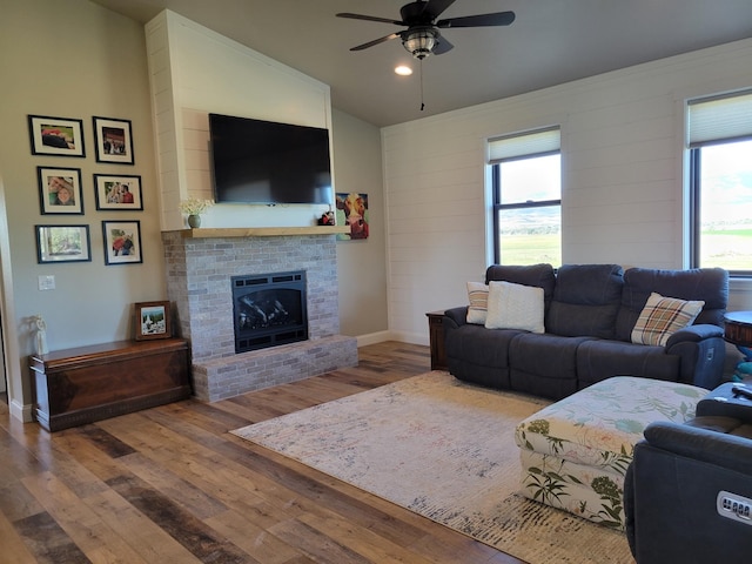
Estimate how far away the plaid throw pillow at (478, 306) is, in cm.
484.0
